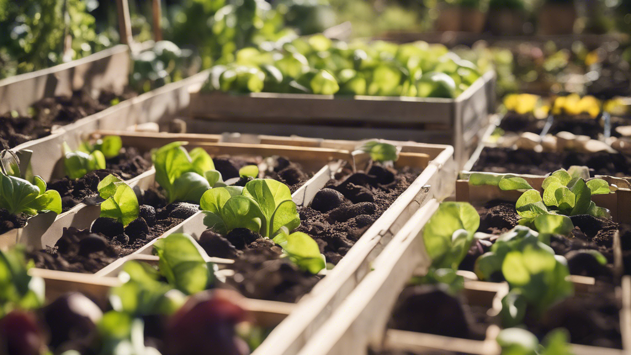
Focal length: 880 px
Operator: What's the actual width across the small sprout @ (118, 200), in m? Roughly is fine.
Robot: about 0.07 m
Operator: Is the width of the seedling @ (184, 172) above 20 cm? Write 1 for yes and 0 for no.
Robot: 0
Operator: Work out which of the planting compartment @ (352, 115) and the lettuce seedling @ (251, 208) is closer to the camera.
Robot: the lettuce seedling
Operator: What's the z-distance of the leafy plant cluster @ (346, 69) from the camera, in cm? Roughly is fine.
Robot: about 205 cm
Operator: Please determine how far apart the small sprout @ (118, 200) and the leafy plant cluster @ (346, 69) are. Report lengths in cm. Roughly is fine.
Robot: about 80 cm
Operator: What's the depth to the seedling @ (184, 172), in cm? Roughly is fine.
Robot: about 153 cm
